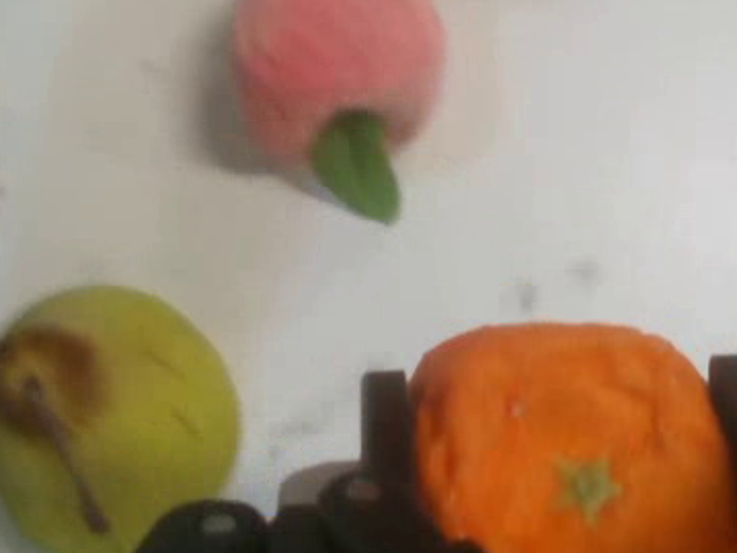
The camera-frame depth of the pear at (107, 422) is 32.0cm.
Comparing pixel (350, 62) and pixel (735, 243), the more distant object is pixel (735, 243).
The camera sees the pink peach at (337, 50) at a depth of 35.3cm.
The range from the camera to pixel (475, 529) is 15.3cm.
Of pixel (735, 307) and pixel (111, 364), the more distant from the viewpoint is pixel (735, 307).
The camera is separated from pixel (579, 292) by 40.3cm.
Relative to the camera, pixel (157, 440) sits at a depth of 32.4cm.
